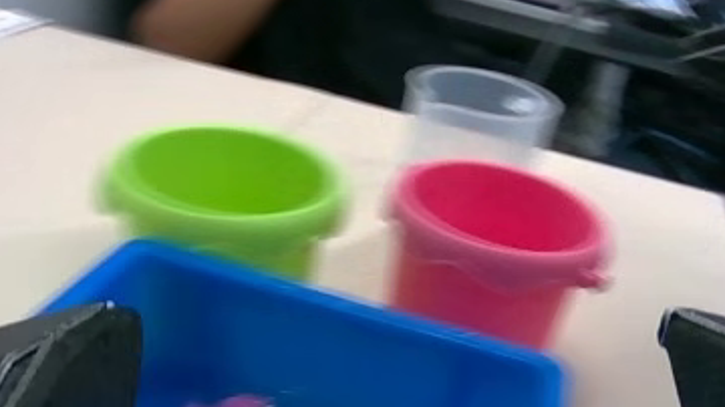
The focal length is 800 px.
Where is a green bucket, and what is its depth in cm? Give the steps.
Pixel: (272, 218)
Edge pixels: (115, 161), (339, 222)
Size in the image = sqrt((339 - 115)^2 + (222 - 161)^2) = 232 px
Real size: about 11.1 cm
Distance = focal length * real size / size in the image = 800 * 11.1 / 232 = 38.3 cm
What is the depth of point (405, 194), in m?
0.389
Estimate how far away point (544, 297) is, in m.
0.365
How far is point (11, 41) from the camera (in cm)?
79.5
